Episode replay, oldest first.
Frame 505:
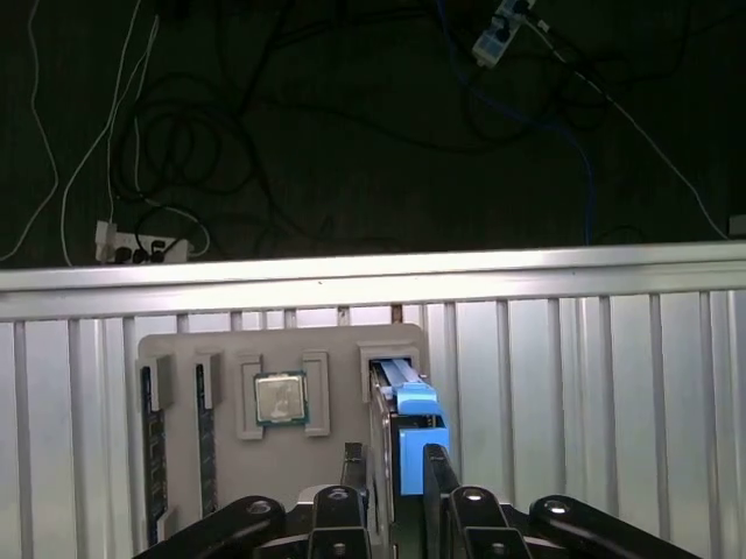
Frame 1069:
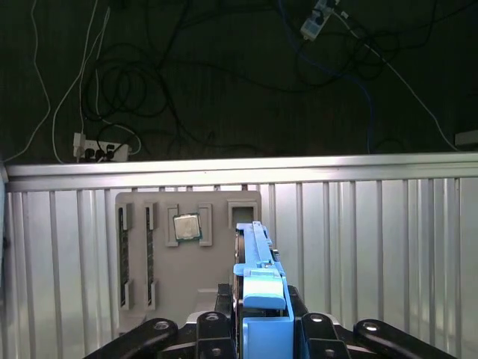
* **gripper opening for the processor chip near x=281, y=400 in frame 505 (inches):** 1.4
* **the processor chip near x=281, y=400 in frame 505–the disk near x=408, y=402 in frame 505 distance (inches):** 6.4
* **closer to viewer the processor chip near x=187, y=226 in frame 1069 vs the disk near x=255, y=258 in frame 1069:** disk
